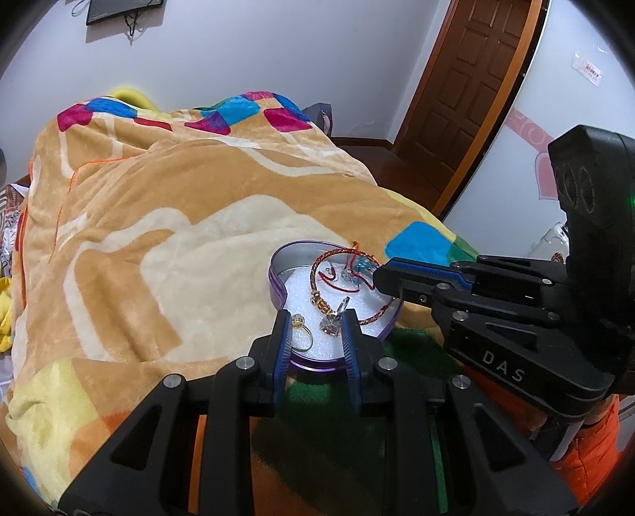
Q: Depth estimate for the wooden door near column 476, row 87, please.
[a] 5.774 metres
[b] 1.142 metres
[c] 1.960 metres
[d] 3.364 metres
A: b
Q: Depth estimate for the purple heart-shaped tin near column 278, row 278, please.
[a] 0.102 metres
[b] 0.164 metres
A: b
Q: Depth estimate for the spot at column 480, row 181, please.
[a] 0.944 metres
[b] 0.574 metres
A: a
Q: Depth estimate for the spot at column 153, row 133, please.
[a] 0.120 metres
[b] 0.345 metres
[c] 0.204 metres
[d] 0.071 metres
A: b
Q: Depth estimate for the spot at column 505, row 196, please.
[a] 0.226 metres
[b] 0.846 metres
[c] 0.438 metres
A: b
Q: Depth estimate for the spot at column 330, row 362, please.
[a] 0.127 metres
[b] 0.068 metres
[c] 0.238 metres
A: a
